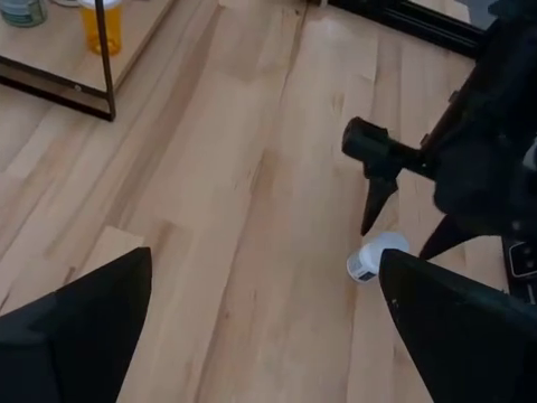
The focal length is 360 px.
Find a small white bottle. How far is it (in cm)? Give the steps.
Position in the image: (363, 262)
Endpoints: (350, 276), (401, 235)
Size in pixels = √((401 − 350)² + (276 − 235)²) = 65 px
Real size ≈ 7.1 cm
Distance from the camera = focal length × real size / size in pixels = 360 × 7.1 / 65 = 39.3 cm
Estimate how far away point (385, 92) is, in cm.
57.1
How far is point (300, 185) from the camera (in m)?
0.446
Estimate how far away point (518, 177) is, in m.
0.232
